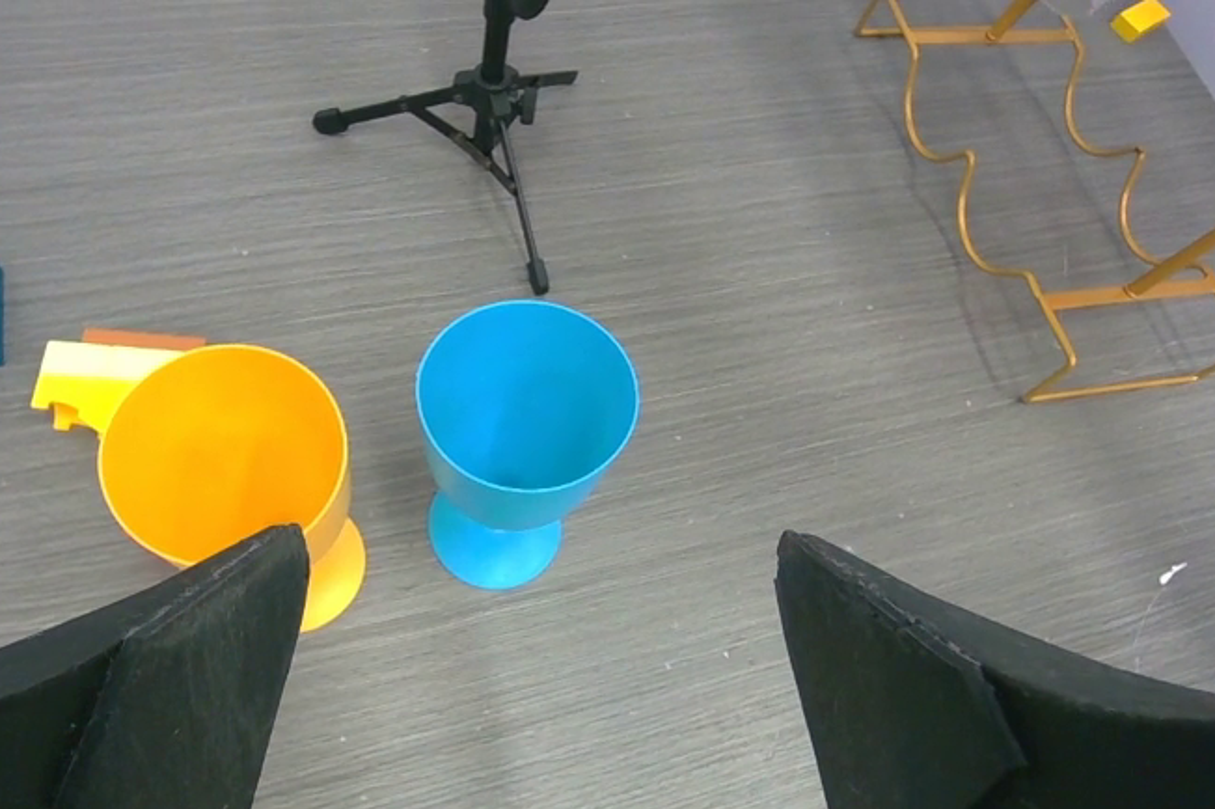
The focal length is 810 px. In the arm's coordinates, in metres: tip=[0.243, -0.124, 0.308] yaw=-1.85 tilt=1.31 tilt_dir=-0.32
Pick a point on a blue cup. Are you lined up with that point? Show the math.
Blue cup: at (528, 386)
Going straight down, the gripper lands at: (454, 722)
Offset right in the picture: about 0.021 m
Offset up in the picture: about 0.135 m
Picture right, in the arm's axes = (cos(yaw), sin(yaw)) = (cos(-1.85), sin(-1.85)) = (-0.276, -0.961)
Picture up, in the arm's axes = (-sin(yaw), cos(yaw)) = (0.961, -0.276)
Move = offset right * picture right + offset up * picture up = 0.021 * (-0.276, -0.961) + 0.135 * (0.961, -0.276) = (0.124, -0.057) m
Target = tip + move = (0.243, -0.124) + (0.124, -0.057) = (0.367, -0.181) m
Distance to move = sqrt(0.124^2 + (-0.057)^2) = 0.136 m
Lined up (within 0.02 m)? 0.136 >= 0.02, so no
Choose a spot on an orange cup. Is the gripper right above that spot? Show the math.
Orange cup: at (220, 446)
Going straight down, the gripper lands at: (454, 722)
Offset right in the picture: about -0.110 m
Offset up in the picture: about 0.100 m
Picture right, in the arm's axes = (cos(yaw), sin(yaw)) = (cos(-1.85), sin(-1.85)) = (-0.276, -0.961)
Picture up, in the arm's axes = (-sin(yaw), cos(yaw)) = (0.961, -0.276)
Move = offset right * picture right + offset up * picture up = -0.110 * (-0.276, -0.961) + 0.100 * (0.961, -0.276) = (0.126, 0.078) m
Target = tip + move = (0.243, -0.124) + (0.126, 0.078) = (0.369, -0.046) m
Distance to move = sqrt(0.126^2 + 0.078^2) = 0.148 m
Lined up (within 0.02 m)? 0.148 >= 0.02, so no
